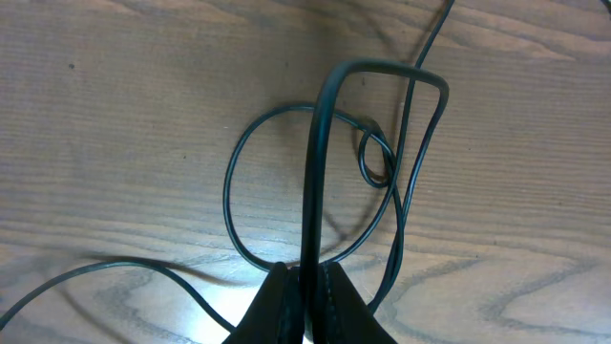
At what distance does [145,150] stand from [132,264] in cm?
8.5

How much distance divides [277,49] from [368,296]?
0.21m

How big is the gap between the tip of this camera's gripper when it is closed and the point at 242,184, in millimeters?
155

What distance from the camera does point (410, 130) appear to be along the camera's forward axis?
0.26 meters

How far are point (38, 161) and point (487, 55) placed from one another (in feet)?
1.20

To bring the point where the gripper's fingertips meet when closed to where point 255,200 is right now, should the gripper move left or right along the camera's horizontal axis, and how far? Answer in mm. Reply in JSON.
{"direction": "left", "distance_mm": 40}

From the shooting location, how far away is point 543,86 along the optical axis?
0.889 feet

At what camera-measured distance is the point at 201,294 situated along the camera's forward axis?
0.767 ft

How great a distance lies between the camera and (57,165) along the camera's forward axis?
0.736 ft

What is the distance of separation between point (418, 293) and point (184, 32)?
0.28 m

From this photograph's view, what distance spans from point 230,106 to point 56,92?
126 mm

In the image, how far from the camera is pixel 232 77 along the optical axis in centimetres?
24.1

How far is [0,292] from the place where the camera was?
0.716 feet

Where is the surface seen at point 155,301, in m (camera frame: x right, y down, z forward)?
(-0.114, 0.096, 0.230)

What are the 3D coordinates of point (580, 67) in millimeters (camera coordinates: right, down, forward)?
(245, -94, 275)

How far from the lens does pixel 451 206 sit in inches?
10.20

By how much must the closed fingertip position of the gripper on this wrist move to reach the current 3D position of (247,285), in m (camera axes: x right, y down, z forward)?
(-0.046, 0.053, 0.143)

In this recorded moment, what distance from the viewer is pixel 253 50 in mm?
243

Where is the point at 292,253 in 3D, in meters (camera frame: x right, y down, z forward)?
(-0.012, 0.064, 0.243)

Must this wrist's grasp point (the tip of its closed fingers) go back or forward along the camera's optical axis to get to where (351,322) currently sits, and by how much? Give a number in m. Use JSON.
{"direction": "back", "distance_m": 0.033}

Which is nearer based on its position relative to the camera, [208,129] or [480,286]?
[208,129]

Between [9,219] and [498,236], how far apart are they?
38.1 centimetres

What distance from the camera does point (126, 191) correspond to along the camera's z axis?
9.03 inches

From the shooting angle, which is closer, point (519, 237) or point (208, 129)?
point (208, 129)
